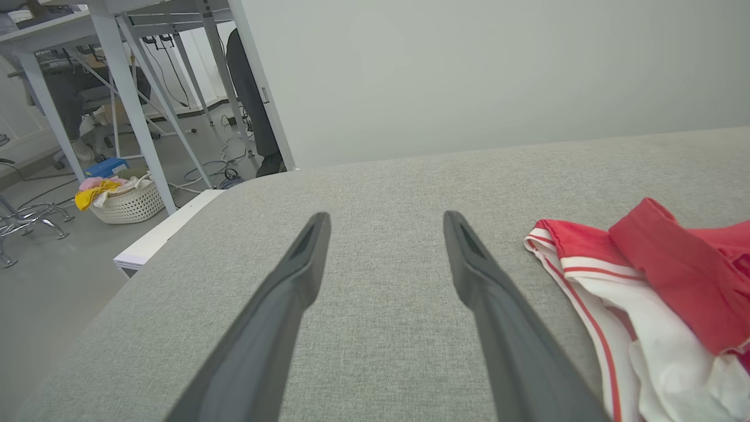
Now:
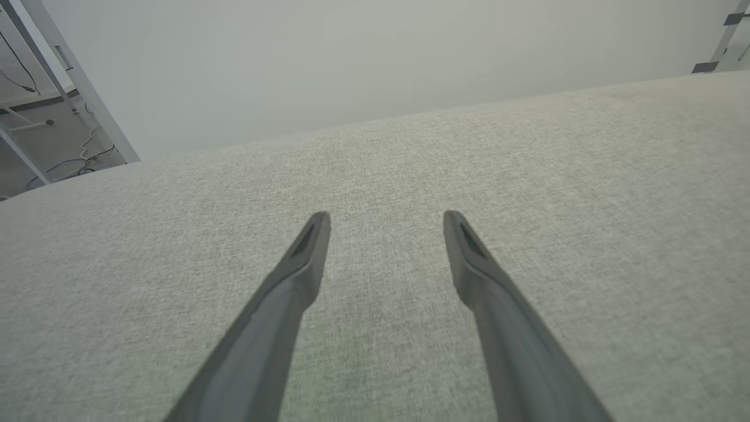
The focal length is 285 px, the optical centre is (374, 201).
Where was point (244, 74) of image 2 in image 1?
[375, 111]
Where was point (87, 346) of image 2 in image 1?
[361, 240]
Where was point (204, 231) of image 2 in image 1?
[396, 203]
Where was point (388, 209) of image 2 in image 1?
[493, 200]
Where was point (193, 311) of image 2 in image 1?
[405, 231]
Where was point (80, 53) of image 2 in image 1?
[274, 93]
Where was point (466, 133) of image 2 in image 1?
[541, 163]
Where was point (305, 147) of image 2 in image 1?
[435, 165]
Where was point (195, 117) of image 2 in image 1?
[337, 139]
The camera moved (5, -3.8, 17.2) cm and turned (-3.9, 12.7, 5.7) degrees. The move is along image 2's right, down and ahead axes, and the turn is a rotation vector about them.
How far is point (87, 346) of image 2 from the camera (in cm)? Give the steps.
Same point in image 1: (361, 240)
Lens distortion: too large to triangulate
Depth ≈ 11.7 cm
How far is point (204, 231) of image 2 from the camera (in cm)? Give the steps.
Same point in image 1: (396, 203)
Lens distortion: small
With the camera's turn undone = (396, 203) rotated by (3.9, -12.7, -5.7) degrees = (332, 184)
Disparity in x = 332 − 204 = 128 px
Pixels from centre = 332 − 374 = -42 px
Depth = (focal length × move right − pixels from centre × move ahead) / disparity = (285 × 5 − (-42) × 17.2) / 128 = (1425 − (-722.4)) / 128 = 2147.4 / 128 = 16.8 cm
